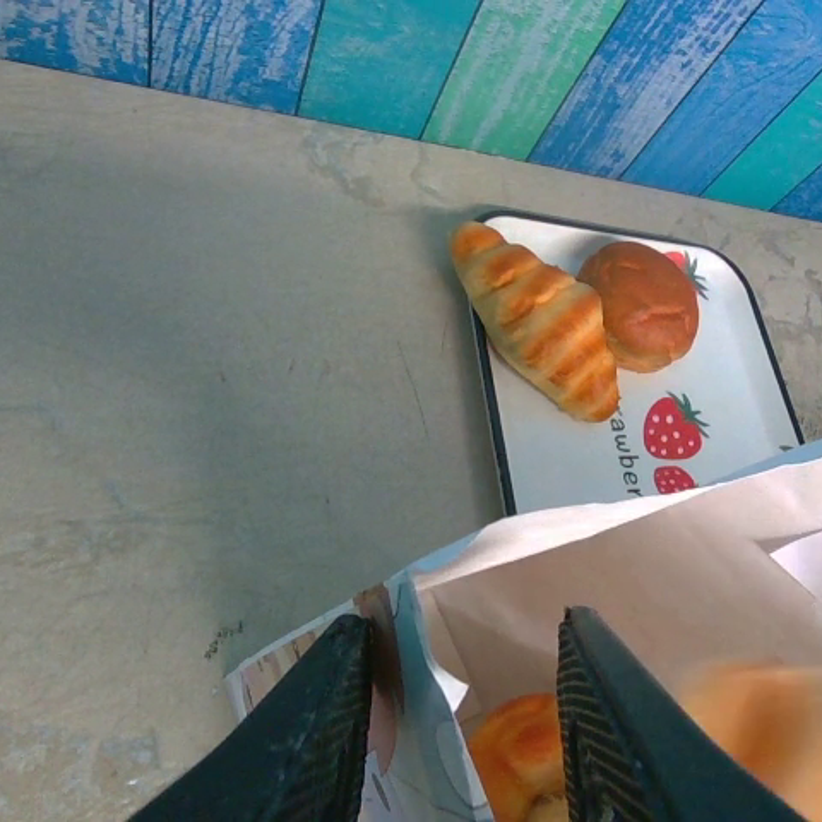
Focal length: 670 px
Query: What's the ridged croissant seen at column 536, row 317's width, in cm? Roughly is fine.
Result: 7 centimeters
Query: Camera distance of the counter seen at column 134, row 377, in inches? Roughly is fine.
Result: 13 inches
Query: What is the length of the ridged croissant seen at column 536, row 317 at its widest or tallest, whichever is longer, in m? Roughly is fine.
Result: 0.14 meters
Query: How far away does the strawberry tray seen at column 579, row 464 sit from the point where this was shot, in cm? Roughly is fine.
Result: 43 centimeters
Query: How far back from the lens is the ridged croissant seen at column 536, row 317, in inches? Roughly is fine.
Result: 16 inches
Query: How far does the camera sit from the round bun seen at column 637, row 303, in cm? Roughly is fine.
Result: 45 centimeters
